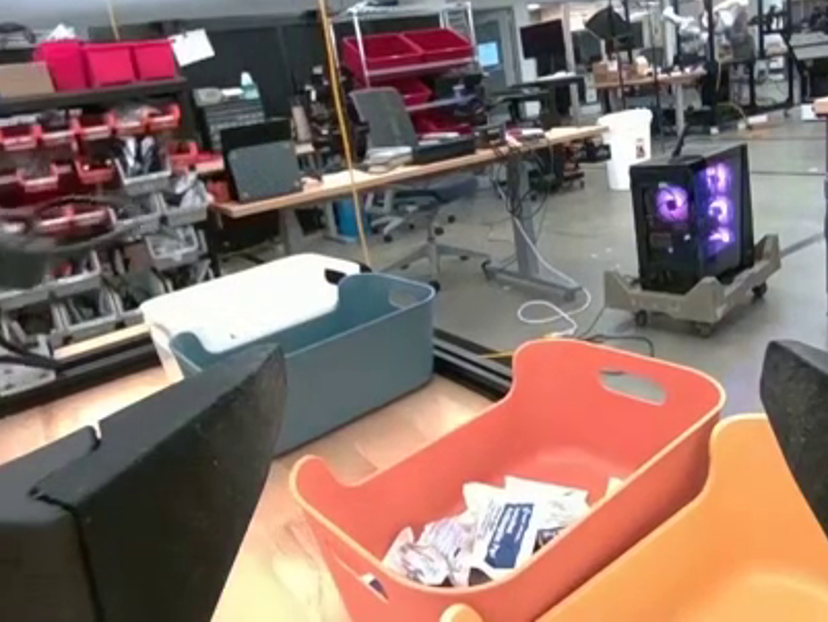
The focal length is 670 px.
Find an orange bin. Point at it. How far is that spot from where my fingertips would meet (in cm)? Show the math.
Where the fingertips would meet: pixel (521, 366), depth: about 10.9 cm
Orange bin: pixel (575, 434), depth: about 44.0 cm
Ahead = object depth - fingertip depth = 44.0 - 10.9 = 33.1 cm
Right of the fingertips: about 6.8 cm
Down from the fingertips: about 10.1 cm
Total distance = sqrt(ahead^2 + right^2 + down^2) = sqrt(33.1^2 + 6.8^2 + 10.1^2) = 35.3 cm
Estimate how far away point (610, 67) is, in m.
4.911
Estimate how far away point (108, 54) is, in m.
1.868
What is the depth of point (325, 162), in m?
3.210
